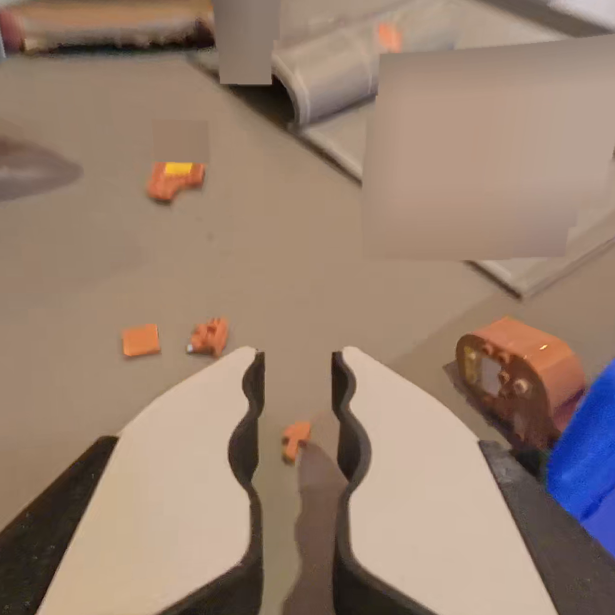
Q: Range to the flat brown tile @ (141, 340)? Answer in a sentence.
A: The camera is separated from the flat brown tile @ (141, 340) by 22.7cm.
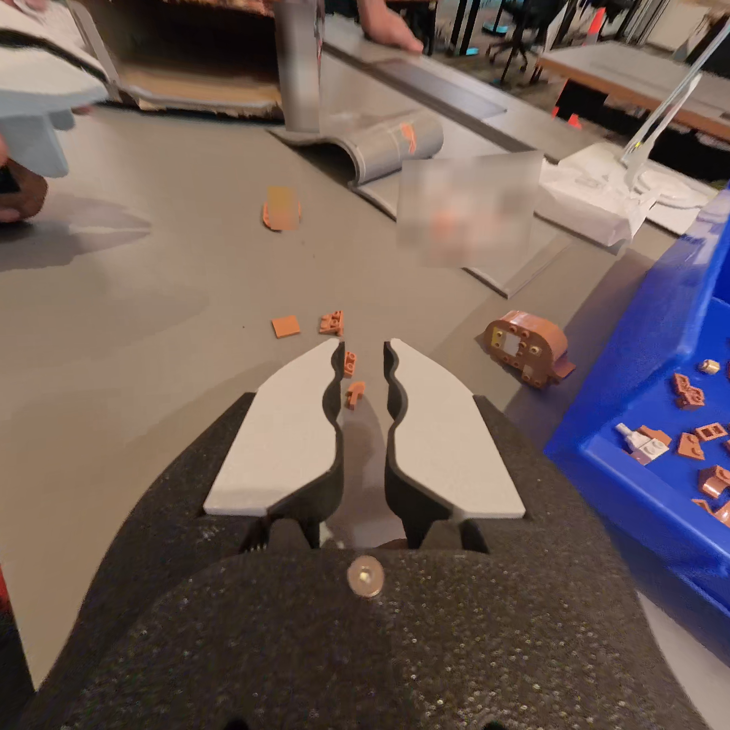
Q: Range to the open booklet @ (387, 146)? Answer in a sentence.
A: The camera is separated from the open booklet @ (387, 146) by 30.2cm.
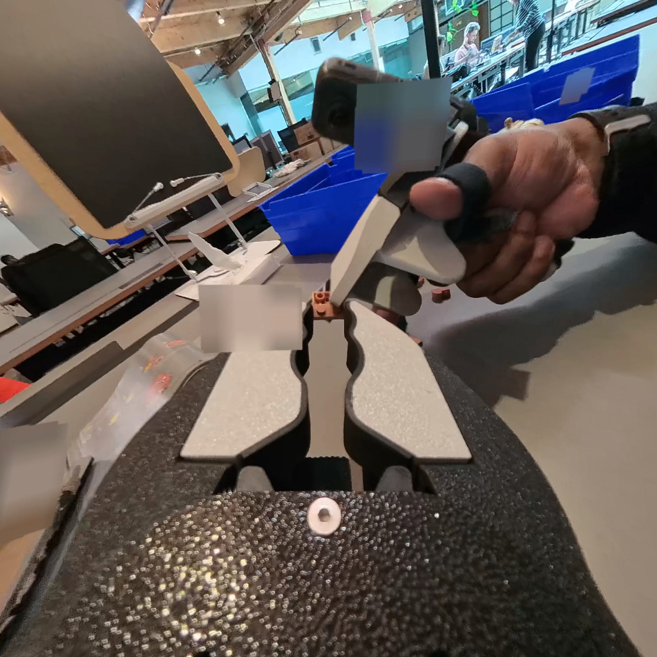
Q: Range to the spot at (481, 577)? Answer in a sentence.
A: The camera is separated from the spot at (481, 577) by 4.2cm.
